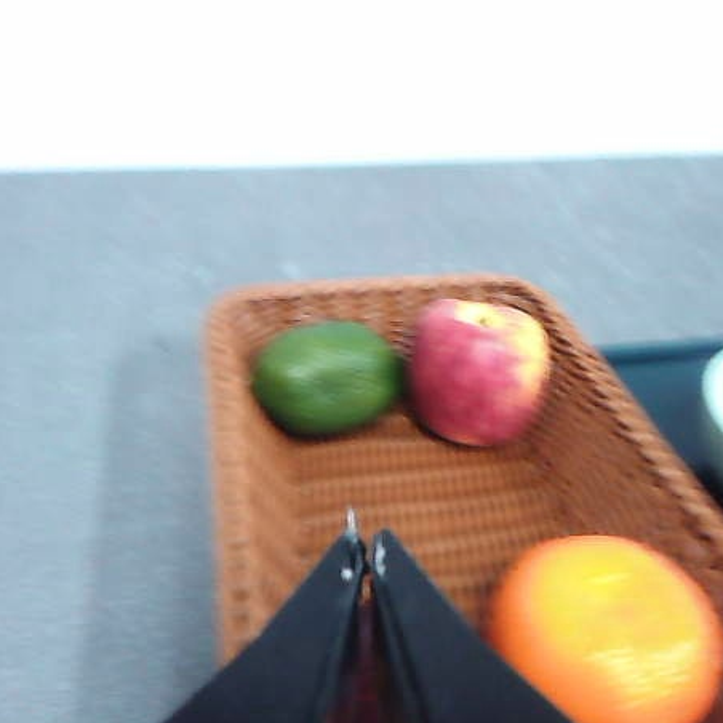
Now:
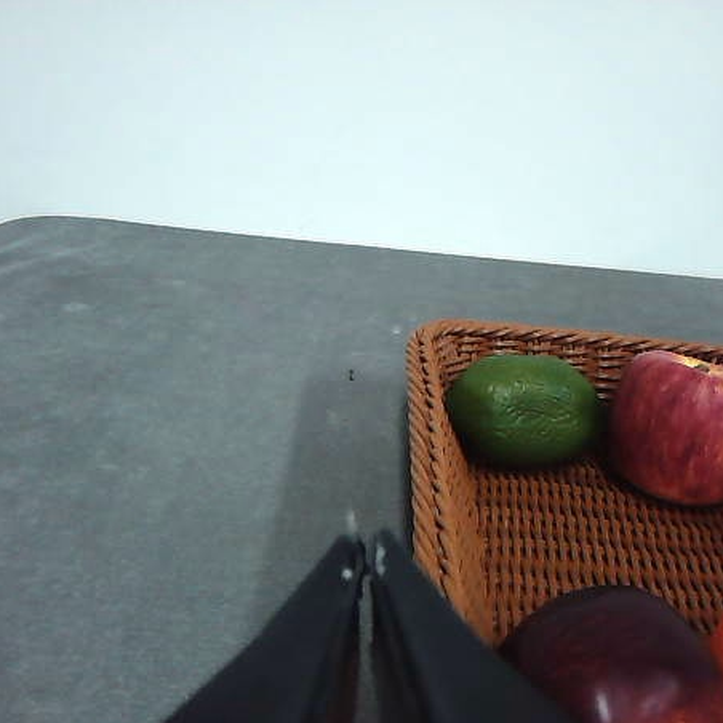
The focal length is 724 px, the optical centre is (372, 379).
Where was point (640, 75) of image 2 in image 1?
out of view
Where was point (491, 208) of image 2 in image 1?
[291, 109]
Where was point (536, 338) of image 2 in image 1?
[336, 295]
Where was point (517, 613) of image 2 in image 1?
hidden
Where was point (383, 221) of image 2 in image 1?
[176, 135]
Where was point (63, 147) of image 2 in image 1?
out of view
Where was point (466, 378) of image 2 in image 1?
[268, 361]
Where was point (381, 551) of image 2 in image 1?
on the gripper
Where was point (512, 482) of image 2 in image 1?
[327, 449]
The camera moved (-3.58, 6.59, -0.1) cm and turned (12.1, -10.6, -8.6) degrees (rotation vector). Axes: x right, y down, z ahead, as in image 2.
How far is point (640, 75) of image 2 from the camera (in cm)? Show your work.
Same point in image 1: out of view, so can't triangulate
Depth ≈ 65.6 cm
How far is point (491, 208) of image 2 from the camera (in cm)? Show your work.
Same point in image 1: (291, 109)
Lens distortion: small
Without the rotation = (291, 109) rotated by (-12.1, 10.6, 8.6) degrees = (454, 274)
Shift in y = 274 − 208 = 66 px
Pixels from centre = 274 − 379 = -105 px
Depth = (focal length × move down − pixels from centre × move ahead) / shift = (724 × 6.59 − (-105) × (-0.1)) / 66 = (4771.16 − 10.5) / 66 = 4760.66 / 66 = 72.1 cm
